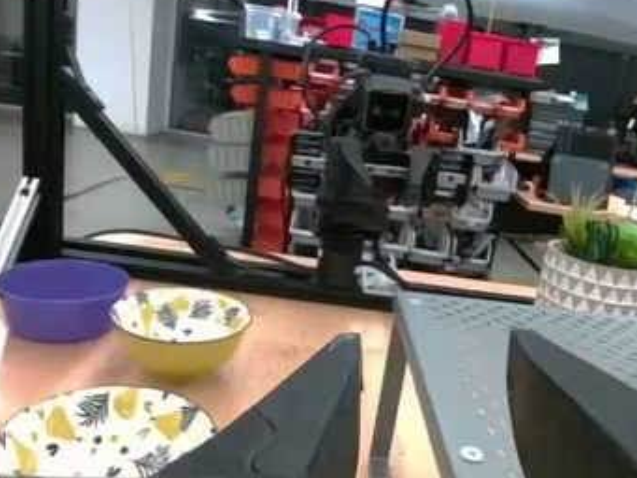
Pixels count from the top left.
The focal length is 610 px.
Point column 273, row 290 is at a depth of 75.9 cm.
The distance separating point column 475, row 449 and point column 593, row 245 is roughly 46.1 cm.
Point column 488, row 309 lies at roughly 39.4 cm from the camera.
